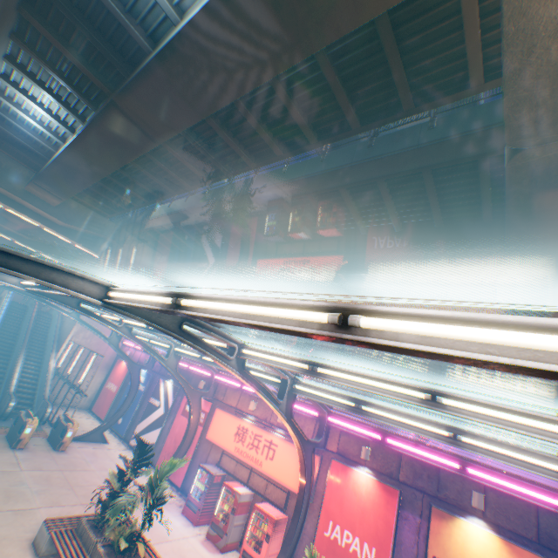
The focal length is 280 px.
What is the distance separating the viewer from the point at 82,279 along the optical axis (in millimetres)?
4785

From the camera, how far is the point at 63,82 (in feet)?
39.1

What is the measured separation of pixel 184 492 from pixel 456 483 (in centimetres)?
1282

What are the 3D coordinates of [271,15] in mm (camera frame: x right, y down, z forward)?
(-171, -6082, 6434)

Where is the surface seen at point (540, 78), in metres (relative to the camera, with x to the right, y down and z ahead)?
(5.21, -3.99, 5.54)

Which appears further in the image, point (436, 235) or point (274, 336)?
point (274, 336)

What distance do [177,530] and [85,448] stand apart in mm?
8366

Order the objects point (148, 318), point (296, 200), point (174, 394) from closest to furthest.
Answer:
point (148, 318), point (296, 200), point (174, 394)

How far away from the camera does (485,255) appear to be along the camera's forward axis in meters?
11.6

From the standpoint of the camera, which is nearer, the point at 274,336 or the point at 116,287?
the point at 116,287

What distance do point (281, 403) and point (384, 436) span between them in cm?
403

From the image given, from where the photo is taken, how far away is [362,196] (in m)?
13.3

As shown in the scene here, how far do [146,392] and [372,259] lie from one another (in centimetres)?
1826

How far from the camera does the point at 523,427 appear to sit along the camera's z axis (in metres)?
3.88

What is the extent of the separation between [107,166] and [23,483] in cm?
1437

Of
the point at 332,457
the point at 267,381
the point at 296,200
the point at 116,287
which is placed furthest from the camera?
the point at 296,200

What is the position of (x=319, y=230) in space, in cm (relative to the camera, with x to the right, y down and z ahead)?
(240, -286, 1650)

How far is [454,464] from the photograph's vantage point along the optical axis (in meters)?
8.38

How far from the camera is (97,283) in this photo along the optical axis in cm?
496

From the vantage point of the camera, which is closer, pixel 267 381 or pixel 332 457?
pixel 267 381

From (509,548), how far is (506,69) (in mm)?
11859

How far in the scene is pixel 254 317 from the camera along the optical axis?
8.93 ft

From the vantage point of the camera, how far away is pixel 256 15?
6.52 m
